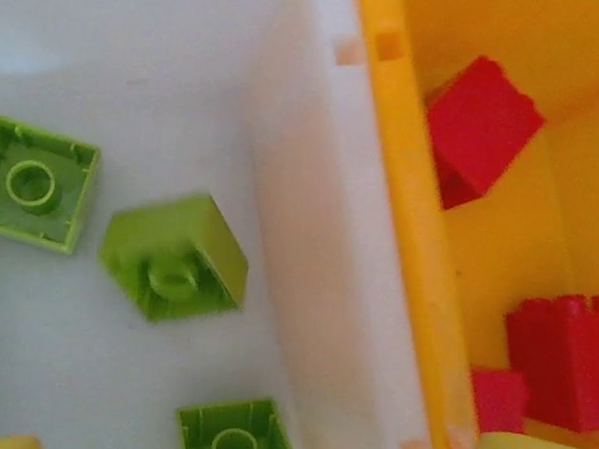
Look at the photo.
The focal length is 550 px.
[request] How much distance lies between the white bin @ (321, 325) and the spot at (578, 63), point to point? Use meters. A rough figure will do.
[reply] 0.14m
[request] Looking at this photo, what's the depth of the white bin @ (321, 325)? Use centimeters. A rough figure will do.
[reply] 15cm
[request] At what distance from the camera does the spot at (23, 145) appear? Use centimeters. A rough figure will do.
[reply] 16cm
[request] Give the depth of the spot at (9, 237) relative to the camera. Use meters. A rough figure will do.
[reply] 0.17m
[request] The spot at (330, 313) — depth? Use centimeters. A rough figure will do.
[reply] 14cm
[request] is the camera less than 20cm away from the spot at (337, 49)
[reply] yes
